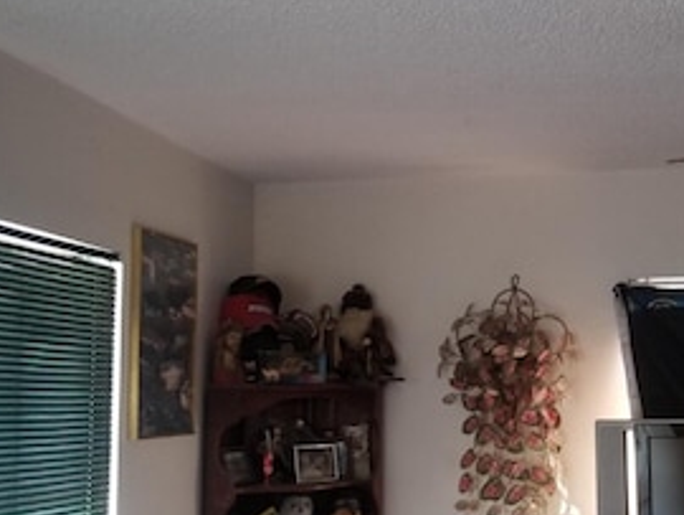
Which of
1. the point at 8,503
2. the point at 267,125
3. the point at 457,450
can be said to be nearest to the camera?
the point at 8,503

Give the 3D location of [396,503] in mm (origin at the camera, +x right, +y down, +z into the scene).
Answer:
(193, 852, 4048)

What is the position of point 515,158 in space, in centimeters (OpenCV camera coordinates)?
(56, -32, 373)

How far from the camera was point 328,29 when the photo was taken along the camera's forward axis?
96.8 inches

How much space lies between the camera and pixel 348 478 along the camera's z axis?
12.9ft

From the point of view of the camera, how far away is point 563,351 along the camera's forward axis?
3901 mm

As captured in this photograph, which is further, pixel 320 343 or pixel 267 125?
pixel 320 343

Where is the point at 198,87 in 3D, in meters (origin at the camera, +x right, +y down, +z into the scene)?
(-0.35, -0.43, 2.96)

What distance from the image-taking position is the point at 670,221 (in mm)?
3859

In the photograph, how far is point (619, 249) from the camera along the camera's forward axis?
12.8 ft

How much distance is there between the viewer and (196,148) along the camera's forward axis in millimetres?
3684

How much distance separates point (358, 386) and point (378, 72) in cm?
144

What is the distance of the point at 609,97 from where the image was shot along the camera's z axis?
9.66 ft

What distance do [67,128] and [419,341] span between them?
1.58m

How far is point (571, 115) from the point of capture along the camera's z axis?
3137 mm

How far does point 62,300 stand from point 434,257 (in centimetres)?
149

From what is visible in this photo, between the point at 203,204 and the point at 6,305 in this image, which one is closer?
the point at 6,305

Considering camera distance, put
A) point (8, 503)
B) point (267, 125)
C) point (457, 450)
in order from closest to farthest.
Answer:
point (8, 503), point (267, 125), point (457, 450)

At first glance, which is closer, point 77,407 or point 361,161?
point 77,407

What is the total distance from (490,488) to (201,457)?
0.96m

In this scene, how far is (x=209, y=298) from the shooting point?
3.90m

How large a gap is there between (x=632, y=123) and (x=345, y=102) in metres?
0.83

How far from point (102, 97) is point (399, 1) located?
3.62ft
